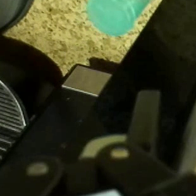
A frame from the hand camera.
| depth of the spot at (178, 49) (cm) | 23.0 |
| the spot at (110, 38) z-depth (cm) | 39.2 |
| camera depth of the spot at (135, 5) (cm) | 20.7 |
| 3D distance between the spot at (135, 5) and the spot at (59, 147) (cm) | 16.2 |
| depth order the spot at (26, 21) vs the spot at (59, 147) - farther | spot at (26, 21) |
